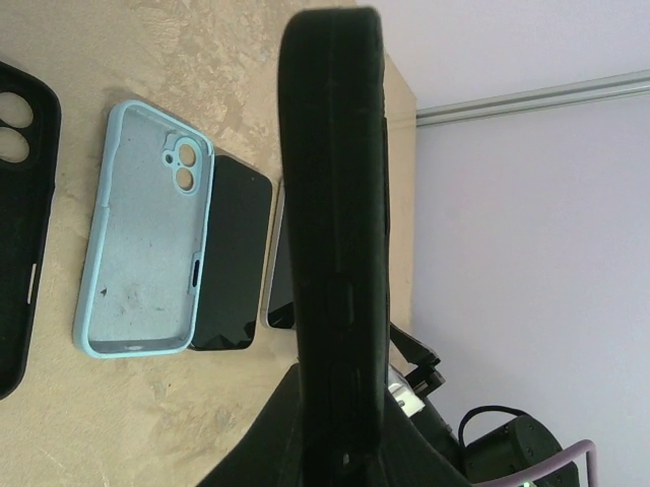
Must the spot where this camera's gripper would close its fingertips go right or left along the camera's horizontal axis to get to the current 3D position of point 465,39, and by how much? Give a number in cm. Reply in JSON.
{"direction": "right", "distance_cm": 21.4}

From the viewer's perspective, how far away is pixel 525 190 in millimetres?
746

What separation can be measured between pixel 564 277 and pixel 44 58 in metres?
0.769

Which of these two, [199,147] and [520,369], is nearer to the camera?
[199,147]

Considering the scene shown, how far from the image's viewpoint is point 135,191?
24.2cm

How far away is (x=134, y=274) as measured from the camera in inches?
9.46

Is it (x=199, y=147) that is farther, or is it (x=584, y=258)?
(x=584, y=258)

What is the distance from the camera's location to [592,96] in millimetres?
702

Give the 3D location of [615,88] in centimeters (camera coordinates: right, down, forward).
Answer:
(50.4, -27.2, 68.4)

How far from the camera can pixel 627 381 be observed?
0.637 metres

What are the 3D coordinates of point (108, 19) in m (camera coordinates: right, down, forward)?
(-0.128, -0.132, 0.231)

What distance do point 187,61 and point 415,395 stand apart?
1.083 ft

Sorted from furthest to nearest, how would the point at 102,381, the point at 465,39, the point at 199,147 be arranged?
the point at 465,39 → the point at 199,147 → the point at 102,381

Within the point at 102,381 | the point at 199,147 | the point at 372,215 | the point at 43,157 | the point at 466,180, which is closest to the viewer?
the point at 372,215

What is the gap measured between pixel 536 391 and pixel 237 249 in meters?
0.639

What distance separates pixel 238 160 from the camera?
33.1cm

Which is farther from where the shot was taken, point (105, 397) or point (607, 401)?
point (607, 401)

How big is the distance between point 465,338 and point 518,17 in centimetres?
54.3

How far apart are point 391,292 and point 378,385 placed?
614mm

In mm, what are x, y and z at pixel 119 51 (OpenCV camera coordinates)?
(-125, -117, 237)

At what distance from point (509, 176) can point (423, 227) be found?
7.56 inches

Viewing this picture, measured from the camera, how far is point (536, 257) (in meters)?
0.723

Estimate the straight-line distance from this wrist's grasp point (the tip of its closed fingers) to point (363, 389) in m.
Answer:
0.046

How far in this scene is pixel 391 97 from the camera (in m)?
0.669

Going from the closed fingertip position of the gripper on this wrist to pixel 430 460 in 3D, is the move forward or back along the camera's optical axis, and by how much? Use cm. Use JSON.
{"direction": "back", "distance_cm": 4.1}

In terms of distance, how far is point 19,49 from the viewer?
191 mm

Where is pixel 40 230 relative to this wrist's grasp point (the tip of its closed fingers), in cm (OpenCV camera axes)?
(-14.2, -4.1, 9.7)
